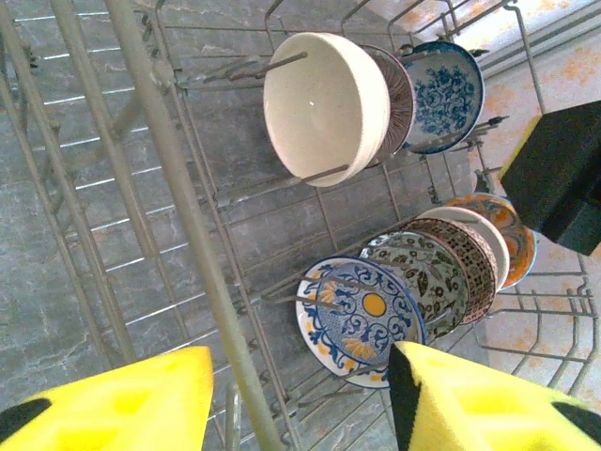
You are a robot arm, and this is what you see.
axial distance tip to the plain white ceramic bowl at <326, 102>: 0.240 m
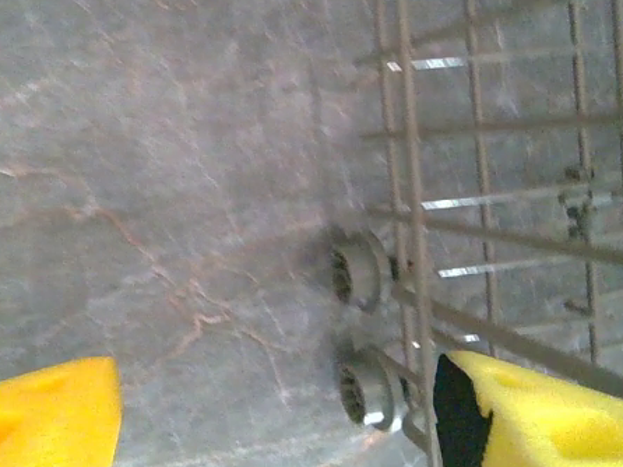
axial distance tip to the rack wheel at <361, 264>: 0.124 m
